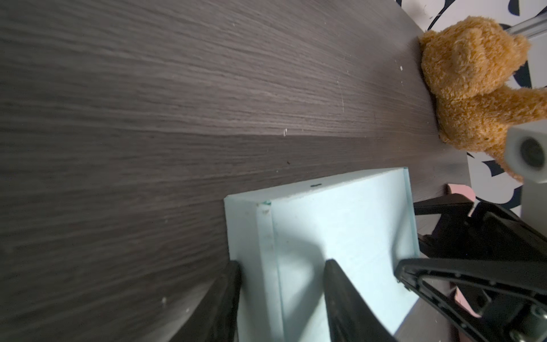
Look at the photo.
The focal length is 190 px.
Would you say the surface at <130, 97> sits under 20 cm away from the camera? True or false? true
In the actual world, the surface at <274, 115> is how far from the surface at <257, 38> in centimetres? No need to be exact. 5 cm
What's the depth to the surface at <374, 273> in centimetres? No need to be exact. 12 cm
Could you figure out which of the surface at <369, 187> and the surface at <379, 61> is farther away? the surface at <379, 61>
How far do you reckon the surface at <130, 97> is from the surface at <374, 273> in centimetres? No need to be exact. 16 cm
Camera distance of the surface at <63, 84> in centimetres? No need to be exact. 8 cm
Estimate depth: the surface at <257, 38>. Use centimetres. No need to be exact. 13 cm
